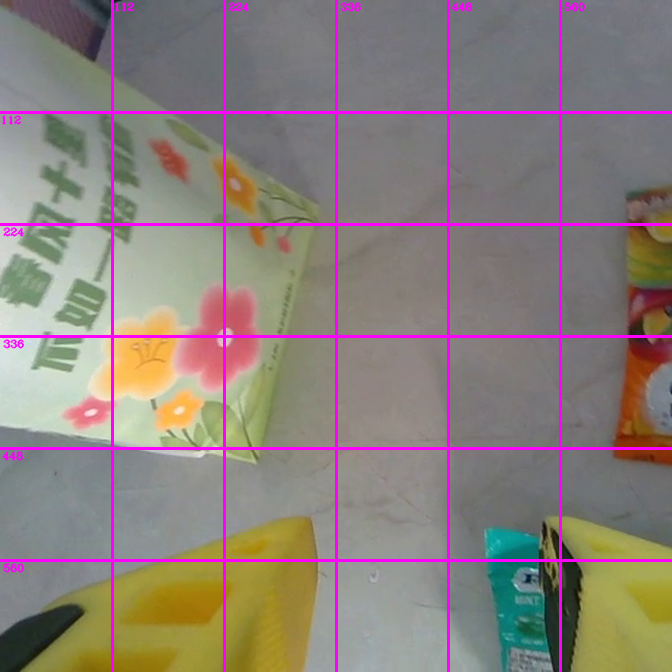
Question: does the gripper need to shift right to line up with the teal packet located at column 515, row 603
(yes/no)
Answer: Yes.

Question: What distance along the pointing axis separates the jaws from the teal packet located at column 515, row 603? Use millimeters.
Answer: Close to 123 millimeters.

